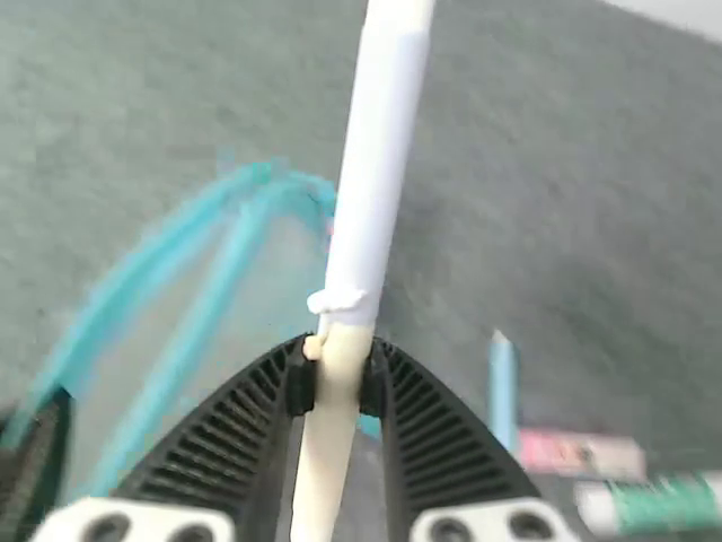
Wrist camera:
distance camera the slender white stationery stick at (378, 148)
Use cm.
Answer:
10.7 cm
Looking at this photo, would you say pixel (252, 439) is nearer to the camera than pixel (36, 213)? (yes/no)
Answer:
Yes
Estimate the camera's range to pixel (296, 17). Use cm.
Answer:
51.0 cm
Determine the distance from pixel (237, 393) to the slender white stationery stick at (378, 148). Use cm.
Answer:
5.9 cm
